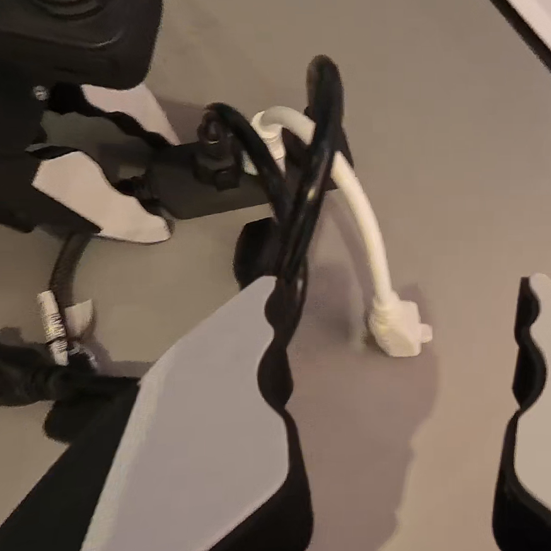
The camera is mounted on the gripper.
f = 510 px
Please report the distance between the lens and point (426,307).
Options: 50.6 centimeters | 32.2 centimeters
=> 32.2 centimeters
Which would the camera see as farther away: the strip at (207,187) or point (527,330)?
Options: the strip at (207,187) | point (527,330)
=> the strip at (207,187)
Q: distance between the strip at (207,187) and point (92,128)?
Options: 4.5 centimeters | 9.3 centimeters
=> 9.3 centimeters
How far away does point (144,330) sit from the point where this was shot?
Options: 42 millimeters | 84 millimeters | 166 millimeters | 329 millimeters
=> 329 millimeters
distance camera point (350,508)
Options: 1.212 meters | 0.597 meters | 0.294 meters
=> 0.294 meters
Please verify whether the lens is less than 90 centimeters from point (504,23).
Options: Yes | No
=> Yes
